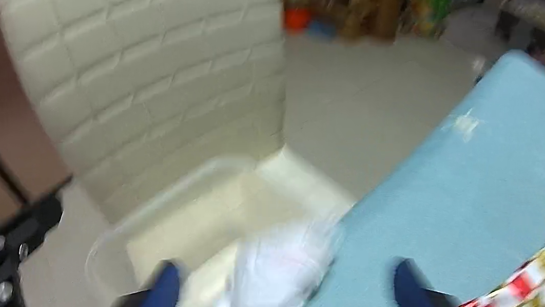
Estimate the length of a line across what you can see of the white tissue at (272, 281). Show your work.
Physical size ≈ 4.3 cm
Opposite edges: (236, 260), (305, 300)
Size in the image = √((305 − 236)² + (300 − 260)²) = 80 px
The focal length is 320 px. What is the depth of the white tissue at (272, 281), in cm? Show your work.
Depth = focal length × physical size ÷ size in the image = 320 × 4.3 ÷ 80 = 17.2 cm
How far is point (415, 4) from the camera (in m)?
1.98
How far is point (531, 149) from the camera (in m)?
0.24
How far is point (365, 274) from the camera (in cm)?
17.4
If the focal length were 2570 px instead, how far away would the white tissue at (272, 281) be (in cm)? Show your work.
Depth = focal length × physical size ÷ size in the image = 2570 × 4.3 ÷ 80 = 138.1 cm
